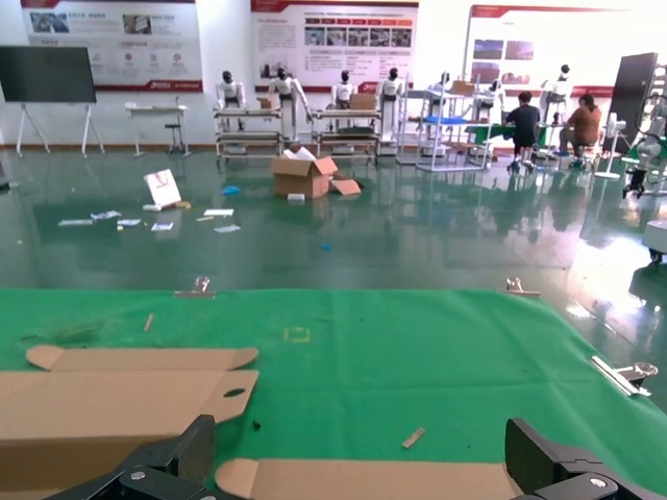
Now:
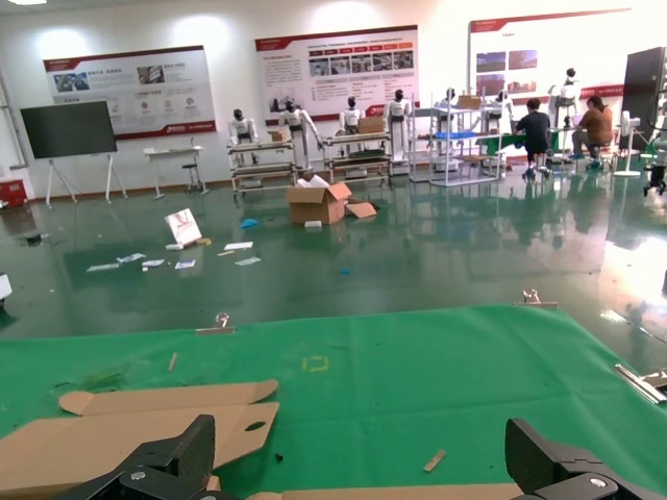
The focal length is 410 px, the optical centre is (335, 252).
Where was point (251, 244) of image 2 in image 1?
[232, 211]
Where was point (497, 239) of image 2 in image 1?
[476, 228]
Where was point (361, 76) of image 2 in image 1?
[356, 50]
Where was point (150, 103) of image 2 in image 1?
[135, 55]
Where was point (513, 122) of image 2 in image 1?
[503, 113]
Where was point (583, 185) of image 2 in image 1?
[564, 183]
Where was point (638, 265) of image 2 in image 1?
[608, 264]
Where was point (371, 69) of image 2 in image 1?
[368, 44]
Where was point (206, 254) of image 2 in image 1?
[185, 218]
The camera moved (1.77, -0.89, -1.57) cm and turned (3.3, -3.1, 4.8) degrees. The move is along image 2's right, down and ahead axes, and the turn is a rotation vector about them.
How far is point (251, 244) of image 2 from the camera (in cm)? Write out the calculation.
Match in image 1: (232, 211)
Lens distortion: small
Corrected for the turn = (232, 211) rotated by (-3.3, 3.1, -4.8) degrees = (254, 243)
Parallax in x = 254 - 251 = 3 px, too small to triangulate
Estimated depth ~ 405.4 cm
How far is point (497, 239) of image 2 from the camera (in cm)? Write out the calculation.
Match in image 1: (476, 228)
Lens distortion: small
Corrected for the turn = (476, 228) rotated by (-3.3, 3.1, -4.8) degrees = (499, 239)
Parallax in x = 499 - 497 = 2 px, too small to triangulate
Estimated depth ~ 374.7 cm
